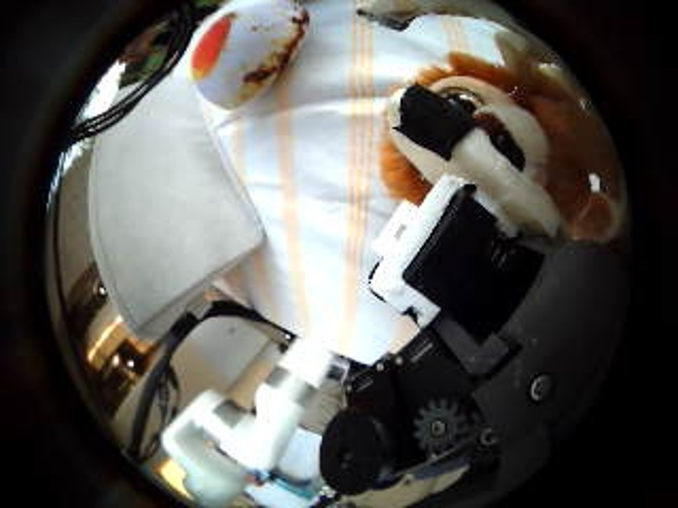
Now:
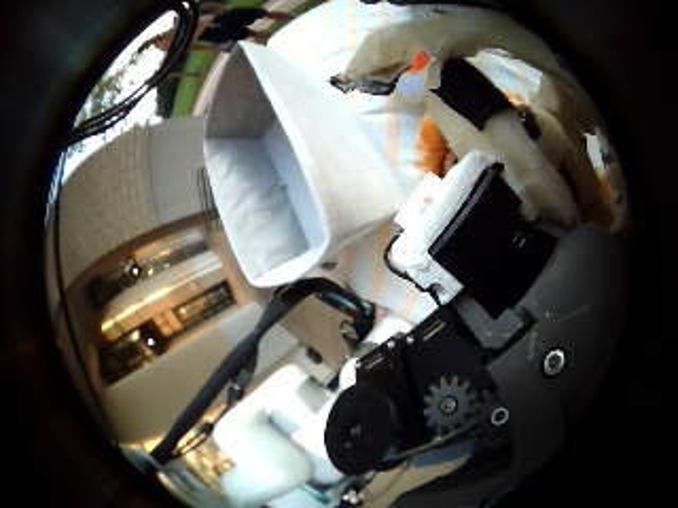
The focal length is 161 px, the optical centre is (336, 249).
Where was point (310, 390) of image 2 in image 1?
[226, 412]
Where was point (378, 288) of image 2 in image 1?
[277, 315]
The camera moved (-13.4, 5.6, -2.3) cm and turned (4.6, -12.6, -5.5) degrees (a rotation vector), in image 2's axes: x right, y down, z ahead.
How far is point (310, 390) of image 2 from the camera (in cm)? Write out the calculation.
In image 1: (226, 412)
Lens distortion: too large to triangulate
Depth by eye ≈ 18.6 cm
